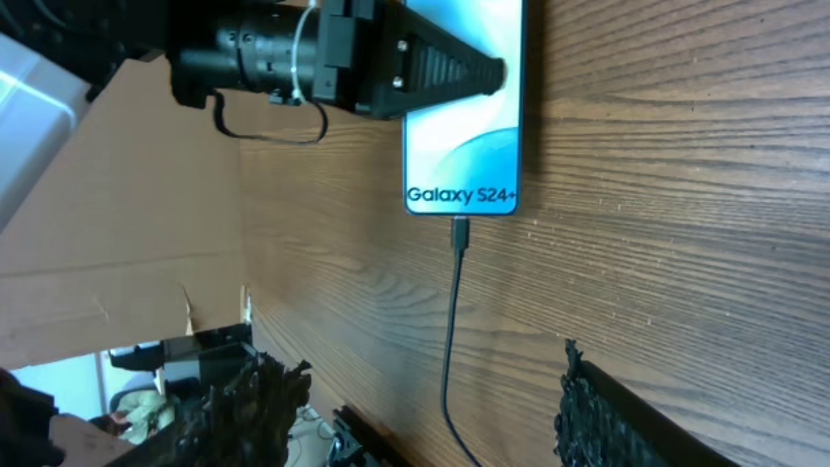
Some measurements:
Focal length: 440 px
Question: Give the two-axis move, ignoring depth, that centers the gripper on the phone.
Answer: 1.7 centimetres to the right / 0.4 centimetres up

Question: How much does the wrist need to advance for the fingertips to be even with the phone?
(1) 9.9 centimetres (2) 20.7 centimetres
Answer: 2

